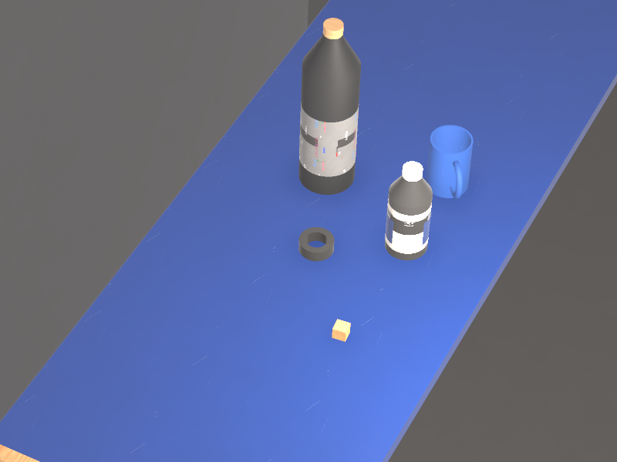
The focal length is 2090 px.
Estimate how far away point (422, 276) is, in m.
3.15
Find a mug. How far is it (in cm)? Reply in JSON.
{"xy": [450, 161], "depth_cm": 320.4}
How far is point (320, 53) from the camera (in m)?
3.08
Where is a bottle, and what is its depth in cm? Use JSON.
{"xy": [409, 214], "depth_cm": 309.6}
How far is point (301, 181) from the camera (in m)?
3.27
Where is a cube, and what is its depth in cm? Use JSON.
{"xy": [341, 330], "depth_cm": 304.0}
